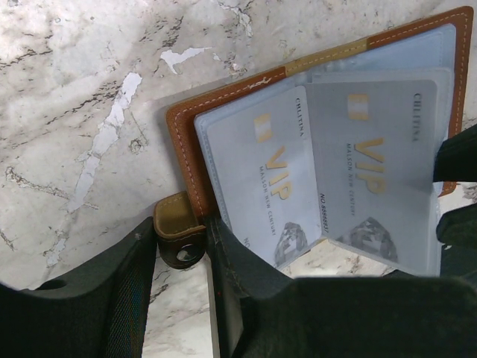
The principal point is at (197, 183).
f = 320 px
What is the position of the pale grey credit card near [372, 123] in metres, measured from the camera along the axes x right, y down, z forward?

(0.070, -0.024, 0.128)

